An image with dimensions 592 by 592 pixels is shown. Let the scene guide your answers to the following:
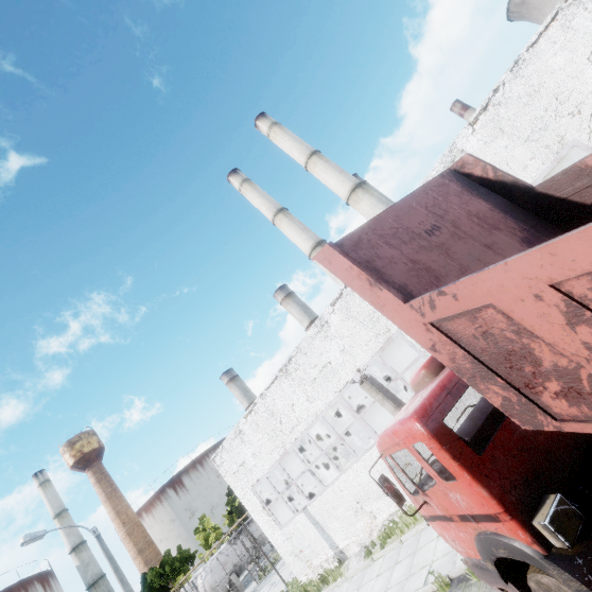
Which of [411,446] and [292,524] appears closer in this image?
[411,446]

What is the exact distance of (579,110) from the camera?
958cm

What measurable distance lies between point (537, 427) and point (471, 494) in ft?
6.97

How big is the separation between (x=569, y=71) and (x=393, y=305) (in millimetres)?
11294

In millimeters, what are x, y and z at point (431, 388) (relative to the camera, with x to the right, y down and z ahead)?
(2060, 1408, 5100)

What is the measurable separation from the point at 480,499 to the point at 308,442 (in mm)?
46012

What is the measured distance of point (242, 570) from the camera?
33405mm

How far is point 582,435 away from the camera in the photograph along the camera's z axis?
4731mm

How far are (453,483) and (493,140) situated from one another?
34.7 ft

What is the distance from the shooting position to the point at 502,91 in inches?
413

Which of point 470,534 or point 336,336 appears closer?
point 470,534

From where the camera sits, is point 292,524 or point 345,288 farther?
point 292,524

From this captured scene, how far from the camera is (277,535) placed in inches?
686

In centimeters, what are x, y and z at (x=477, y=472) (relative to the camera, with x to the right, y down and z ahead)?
(232, 224, 425)

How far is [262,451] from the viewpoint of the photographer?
1732 cm

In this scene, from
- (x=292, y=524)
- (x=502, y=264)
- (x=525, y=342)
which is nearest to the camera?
(x=502, y=264)

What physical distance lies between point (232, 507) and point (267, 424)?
1661 inches

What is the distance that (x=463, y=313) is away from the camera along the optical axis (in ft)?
9.30

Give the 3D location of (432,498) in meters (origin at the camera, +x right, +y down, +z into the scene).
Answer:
(2.14, 3.16, 5.24)

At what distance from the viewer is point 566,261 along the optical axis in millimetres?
2015

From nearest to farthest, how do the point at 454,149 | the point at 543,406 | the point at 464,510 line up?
the point at 543,406, the point at 464,510, the point at 454,149

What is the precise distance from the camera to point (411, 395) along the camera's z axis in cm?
1972

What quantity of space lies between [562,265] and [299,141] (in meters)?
37.6
